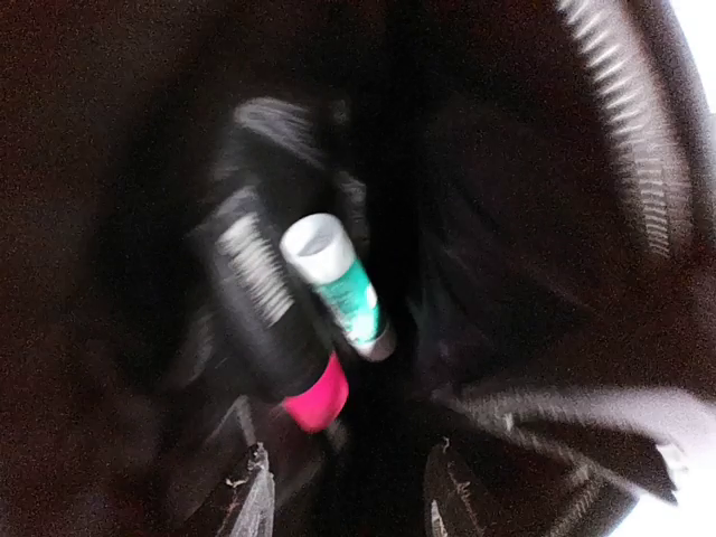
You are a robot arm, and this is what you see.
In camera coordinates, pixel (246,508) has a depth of three inches.
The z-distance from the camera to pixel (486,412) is four inches.
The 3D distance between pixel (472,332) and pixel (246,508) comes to three inches.
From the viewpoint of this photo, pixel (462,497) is three inches away.
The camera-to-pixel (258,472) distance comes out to three inches.
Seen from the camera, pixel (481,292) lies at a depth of four inches.
